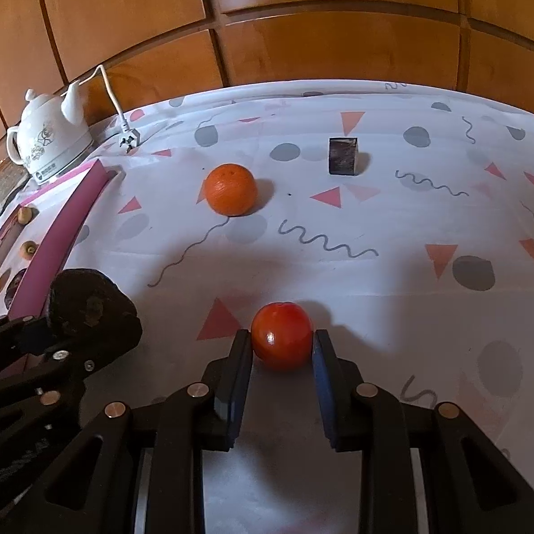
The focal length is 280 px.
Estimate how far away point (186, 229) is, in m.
0.203
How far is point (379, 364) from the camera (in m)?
0.118
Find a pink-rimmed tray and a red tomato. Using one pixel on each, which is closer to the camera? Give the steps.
Pink-rimmed tray: pixel (62, 229), depth: about 18.8 cm
Red tomato: pixel (282, 335), depth: about 11.2 cm
Compare the depths: 11.2 < 18.8
Answer: red tomato
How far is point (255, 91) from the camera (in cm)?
36.2
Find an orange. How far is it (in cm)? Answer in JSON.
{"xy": [229, 189], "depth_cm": 18.7}
